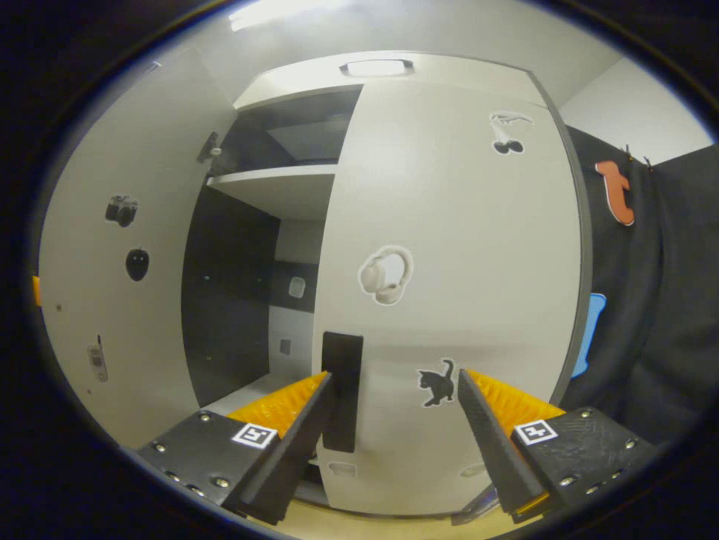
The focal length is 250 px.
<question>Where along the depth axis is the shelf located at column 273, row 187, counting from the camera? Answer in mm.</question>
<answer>330mm</answer>
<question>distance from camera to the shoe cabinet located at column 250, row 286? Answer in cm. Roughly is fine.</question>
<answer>46cm</answer>
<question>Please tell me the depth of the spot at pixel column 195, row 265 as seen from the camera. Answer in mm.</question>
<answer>307mm</answer>
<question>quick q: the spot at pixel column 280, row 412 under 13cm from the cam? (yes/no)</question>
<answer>yes</answer>
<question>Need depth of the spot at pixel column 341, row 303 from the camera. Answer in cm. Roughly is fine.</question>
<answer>20cm</answer>
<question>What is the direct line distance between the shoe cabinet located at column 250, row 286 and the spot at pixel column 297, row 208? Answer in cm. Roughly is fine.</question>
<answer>20cm</answer>
